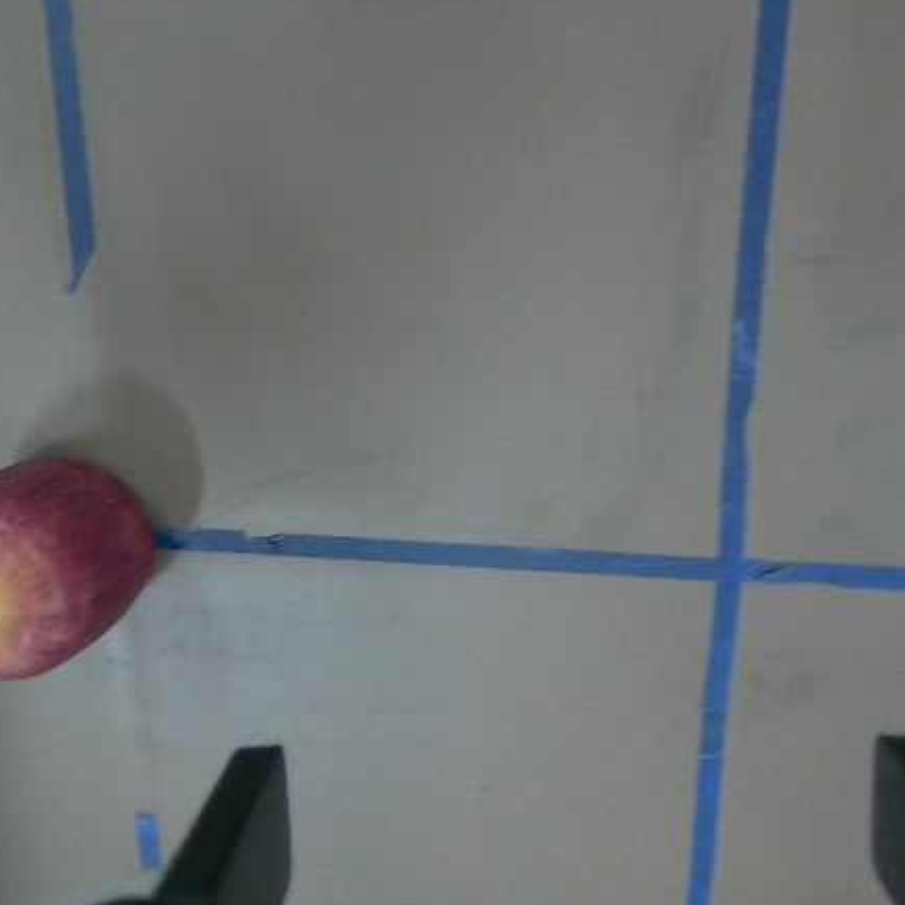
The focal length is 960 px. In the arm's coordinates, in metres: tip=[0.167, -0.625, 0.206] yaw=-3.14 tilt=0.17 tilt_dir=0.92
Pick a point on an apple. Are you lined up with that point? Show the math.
Apple: pixel (36, 560)
Spot straight below the gripper: (594, 449)
Error right in the image ≈ -0.188 m
Error up in the image ≈ -0.026 m
Image right, in the arm's axes = (cos(yaw), sin(yaw)) = (cos(-3.14), sin(-3.14)) = (-1.000, -0.002)
Image up, in the arm's axes = (-sin(yaw), cos(yaw)) = (0.002, -1.000)
Move = error right × image right + error up × image up = -0.188 × (-1.000, -0.002) + (-0.026) × (0.002, -1.000) = (0.188, 0.026) m
New position = tip + move = (0.167, -0.625) + (0.188, 0.026) = (0.355, -0.599) m
Distance to move = √(0.188² + 0.026²) = 0.190 m
Lined up (within 0.02 m)? 0.190 ≥ 0.02, so no
